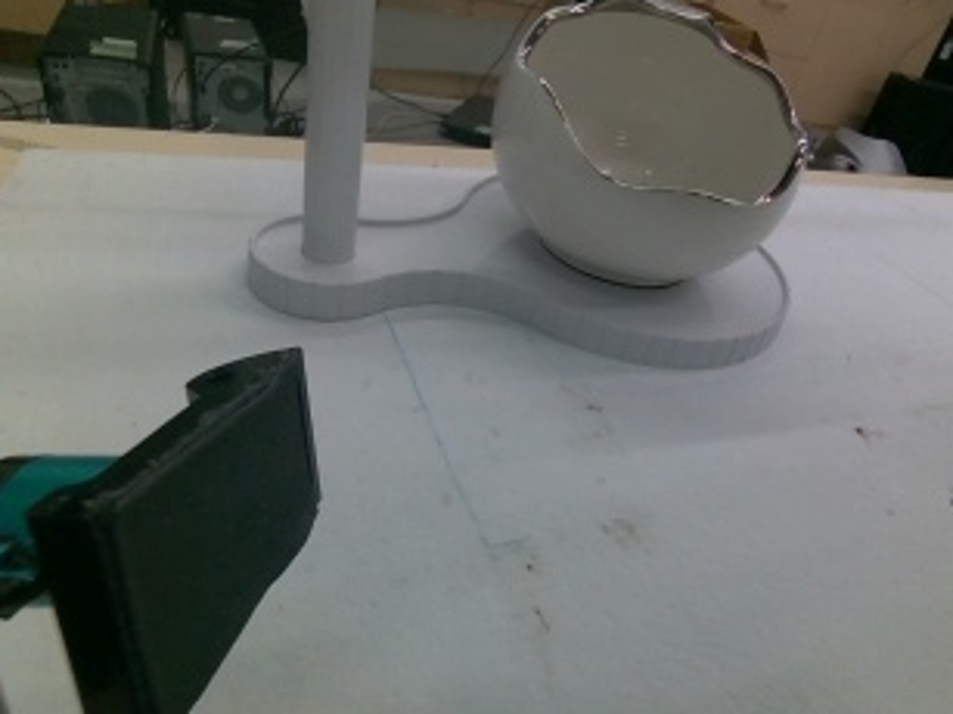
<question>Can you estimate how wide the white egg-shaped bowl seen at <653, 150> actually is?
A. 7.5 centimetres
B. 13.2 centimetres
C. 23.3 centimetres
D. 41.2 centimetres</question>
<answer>B</answer>
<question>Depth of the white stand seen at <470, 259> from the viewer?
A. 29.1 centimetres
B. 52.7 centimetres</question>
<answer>A</answer>
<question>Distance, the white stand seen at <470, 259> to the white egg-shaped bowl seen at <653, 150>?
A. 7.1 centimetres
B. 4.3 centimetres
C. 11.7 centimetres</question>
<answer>C</answer>
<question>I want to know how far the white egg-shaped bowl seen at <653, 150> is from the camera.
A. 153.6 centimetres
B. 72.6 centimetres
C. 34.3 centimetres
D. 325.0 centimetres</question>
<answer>C</answer>
